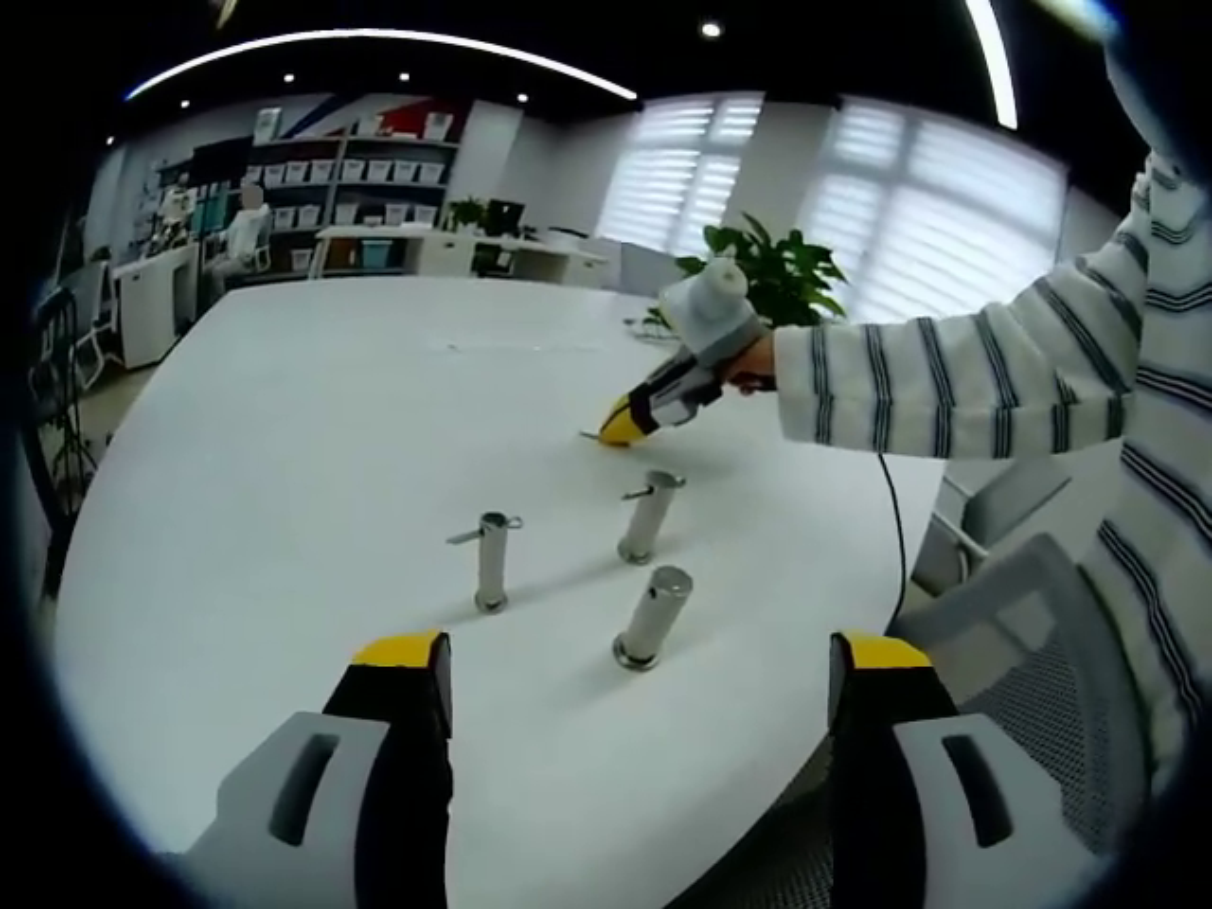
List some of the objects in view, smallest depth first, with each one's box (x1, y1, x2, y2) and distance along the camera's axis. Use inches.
- green potted plant: [644, 214, 847, 328]; 29.7 in
- white desk: [309, 223, 608, 288]; 87.7 in
- white window blind: [597, 95, 761, 256]; 117.5 in
- white storage box: [419, 163, 445, 186]; 132.0 in

